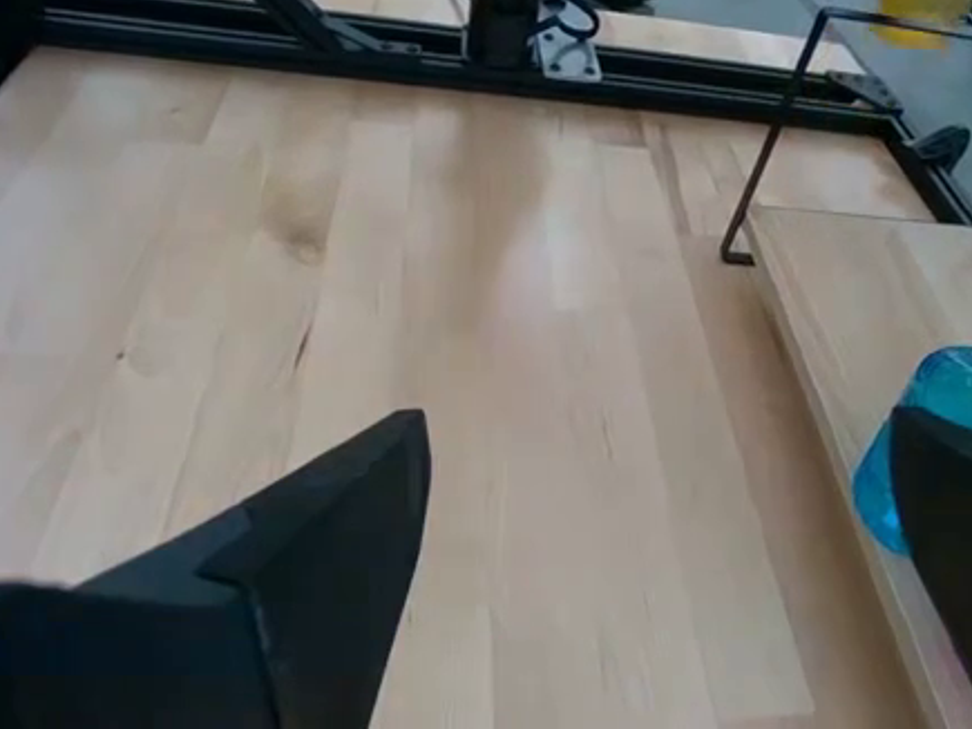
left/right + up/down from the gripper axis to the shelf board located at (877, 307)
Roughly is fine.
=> 17 cm right / 9 cm down
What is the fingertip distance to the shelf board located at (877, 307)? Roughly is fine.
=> Approximately 38 cm
